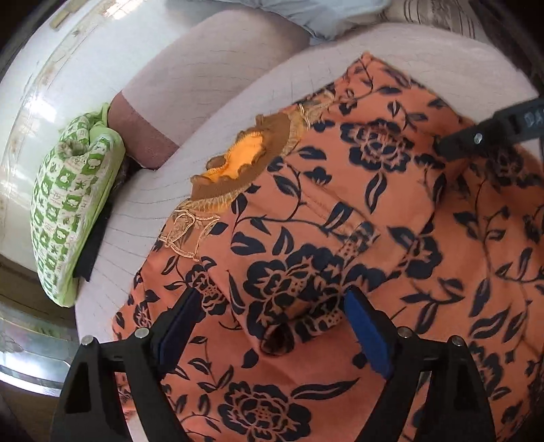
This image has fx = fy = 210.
3D distance between point x=145, y=184 and the pink bolster at x=211, y=85:
10.5 inches
3D dist the sleeve cuff at x=282, y=336 to the pale checked bed at x=142, y=217:
13.6 inches
point-to-point distance point x=333, y=197–point x=130, y=197:
18.4 inches
farther object (the sleeve cuff at x=282, y=336 | the pink bolster at x=211, y=85):
The pink bolster
farther from camera (point x=219, y=400 vs the pale checked bed at x=142, y=217):
The pale checked bed at x=142, y=217
point x=207, y=95 range from camera:
14.1 inches
viewer distance to point x=130, y=197:
16.2 inches
